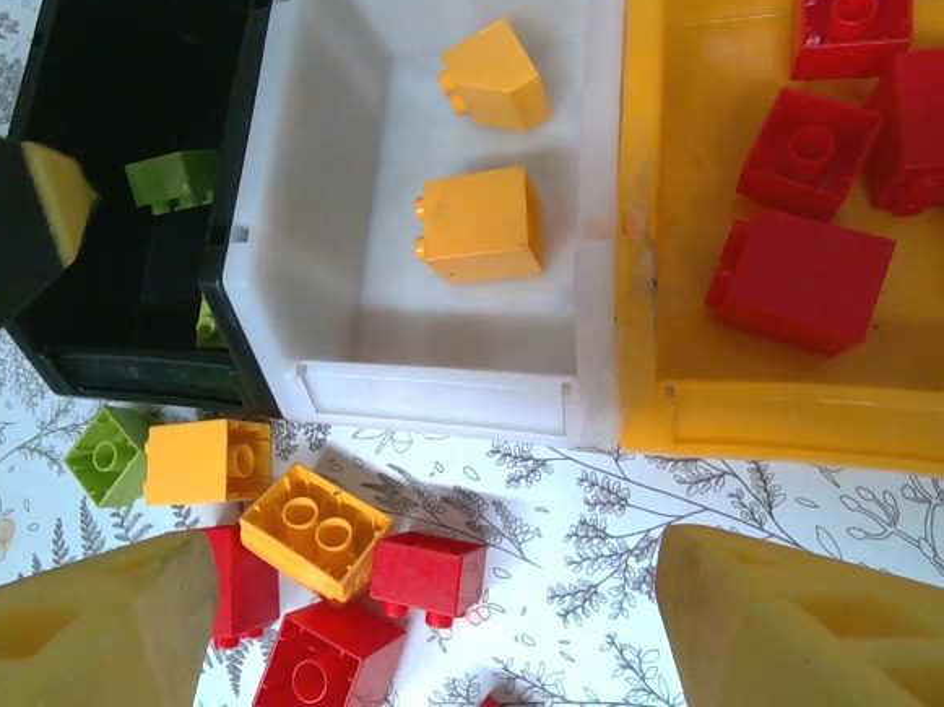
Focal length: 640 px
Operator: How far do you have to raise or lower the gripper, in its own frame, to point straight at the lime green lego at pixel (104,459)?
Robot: Down: 10.5cm.
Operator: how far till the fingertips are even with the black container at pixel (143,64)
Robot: About 25.9cm.
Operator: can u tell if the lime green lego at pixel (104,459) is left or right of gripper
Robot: Left.
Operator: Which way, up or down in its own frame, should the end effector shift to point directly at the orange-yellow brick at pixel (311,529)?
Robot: Down.
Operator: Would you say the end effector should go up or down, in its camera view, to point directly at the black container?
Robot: Up.
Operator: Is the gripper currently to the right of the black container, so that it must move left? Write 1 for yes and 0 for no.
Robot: 1
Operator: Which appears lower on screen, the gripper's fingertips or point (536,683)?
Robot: Point (536,683).
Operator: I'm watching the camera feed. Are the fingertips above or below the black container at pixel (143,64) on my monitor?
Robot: Below.
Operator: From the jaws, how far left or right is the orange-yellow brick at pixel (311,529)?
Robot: Left: 4.3cm.
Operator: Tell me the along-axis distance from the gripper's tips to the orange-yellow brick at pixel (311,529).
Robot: About 10.7cm.
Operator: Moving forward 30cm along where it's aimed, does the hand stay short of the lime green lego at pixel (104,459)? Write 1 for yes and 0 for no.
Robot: 0
